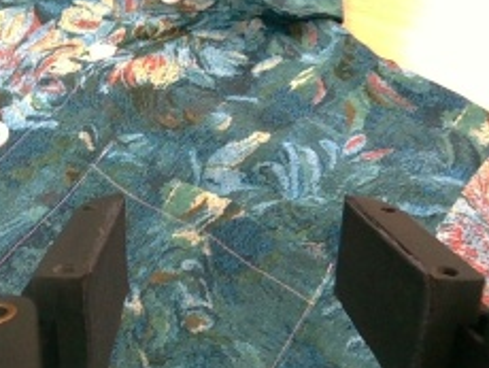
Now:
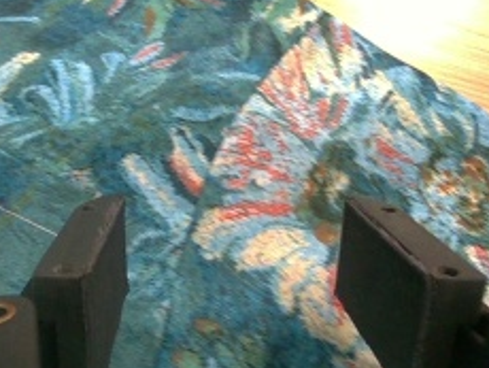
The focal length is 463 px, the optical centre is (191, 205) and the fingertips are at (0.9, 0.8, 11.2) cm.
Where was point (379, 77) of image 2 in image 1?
out of view
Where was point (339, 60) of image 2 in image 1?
out of view
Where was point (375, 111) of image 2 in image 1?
out of view
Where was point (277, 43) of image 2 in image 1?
[476, 154]
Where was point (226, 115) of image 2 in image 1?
[440, 214]
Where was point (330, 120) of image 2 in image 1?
out of view
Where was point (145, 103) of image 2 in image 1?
[368, 192]
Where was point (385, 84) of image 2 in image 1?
out of view
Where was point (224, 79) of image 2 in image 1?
[437, 182]
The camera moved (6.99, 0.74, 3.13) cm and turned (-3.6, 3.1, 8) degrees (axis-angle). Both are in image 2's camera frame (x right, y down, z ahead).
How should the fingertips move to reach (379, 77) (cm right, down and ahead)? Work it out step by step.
In image 1: out of view, so can't triangulate
Depth ≈ 15.2 cm
Right of the camera = (x - centre x) × depth / focal length = (379 - 191) × 15.2 / 463 = 6.2 cm
Down from the camera = (y - centre y) × depth / focal length = (77 - 205) × 15.2 / 463 = -4.2 cm
Offset = (right, down, depth) - fingertips = (6.2, -4.2, 15.2) - (0.9, 0.8, 11.2) = (5.3, -5.0, 4.0) cm
Would closing now pinch that exact spot? no
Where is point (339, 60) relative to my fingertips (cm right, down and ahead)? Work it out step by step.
In image 1: out of view, so can't triangulate
Depth ≈ 15.6 cm
Right of the camera = (x - centre x) × depth / focal length = (339 - 191) × 15.6 / 463 = 5.0 cm
Down from the camera = (y - centre y) × depth / focal length = (60 - 205) × 15.6 / 463 = -4.9 cm
Offset = (right, down, depth) - fingertips = (5.0, -4.9, 15.6) - (0.9, 0.8, 11.2) = (4.1, -5.7, 4.4) cm
Would closing now pinch that exact spot? no
